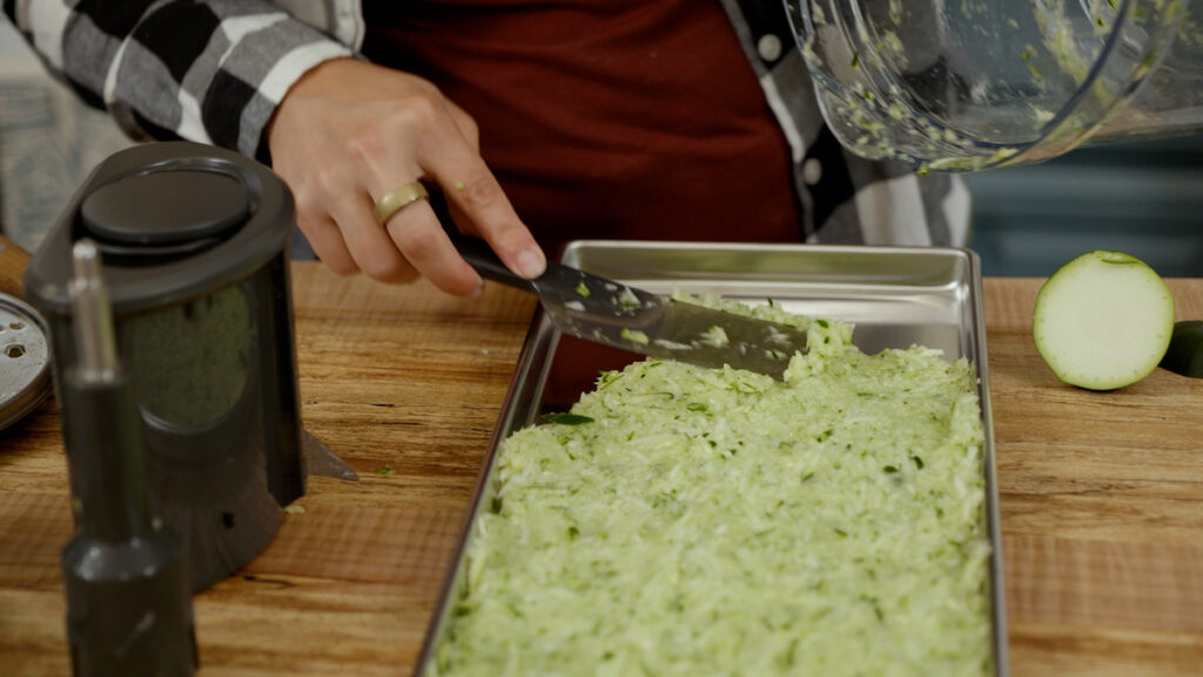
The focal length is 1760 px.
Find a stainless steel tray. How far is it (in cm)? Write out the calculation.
Location: (753, 280)
Opposite edges: (512, 386), (980, 299)
Size in pixels = √((980 - 512)² + (386 - 299)²) = 476 px
True size ≈ 23.3 cm
Depth = focal length × true size / size in pixels = 1760 × 23.3 / 476 = 86.2 cm
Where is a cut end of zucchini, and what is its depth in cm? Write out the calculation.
Location: (1103, 321)
Opposite edges: (1042, 356), (1164, 285)
Size in pixels = √((1164 - 1042)² + (356 - 285)²) = 141 px
True size ≈ 6.4 cm
Depth = focal length × true size / size in pixels = 1760 × 6.4 / 141 = 79.9 cm
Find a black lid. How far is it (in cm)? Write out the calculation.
Location: (165, 226)
Opposite edges: (26, 272), (288, 192)
Size in pixels = √((288 - 26)² + (272 - 192)²) = 274 px
True size ≈ 9.7 cm
Depth = focal length × true size / size in pixels = 1760 × 9.7 / 274 = 62.3 cm
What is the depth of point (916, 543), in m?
0.666
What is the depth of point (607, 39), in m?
0.932
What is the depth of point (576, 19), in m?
0.933
